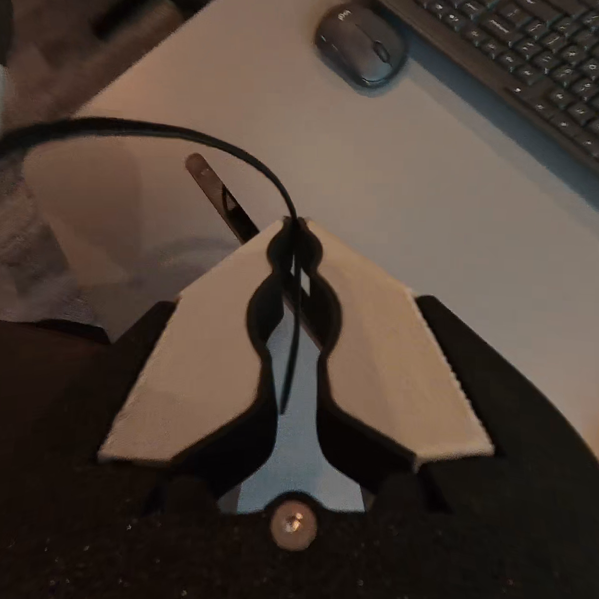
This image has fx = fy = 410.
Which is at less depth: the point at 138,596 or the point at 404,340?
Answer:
point at 138,596
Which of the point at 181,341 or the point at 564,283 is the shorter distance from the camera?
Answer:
point at 181,341
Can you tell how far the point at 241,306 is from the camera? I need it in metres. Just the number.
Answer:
0.095
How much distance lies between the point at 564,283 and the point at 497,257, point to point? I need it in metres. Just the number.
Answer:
0.051
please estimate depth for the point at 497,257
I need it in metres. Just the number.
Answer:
0.331
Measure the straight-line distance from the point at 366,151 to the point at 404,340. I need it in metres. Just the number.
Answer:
0.325
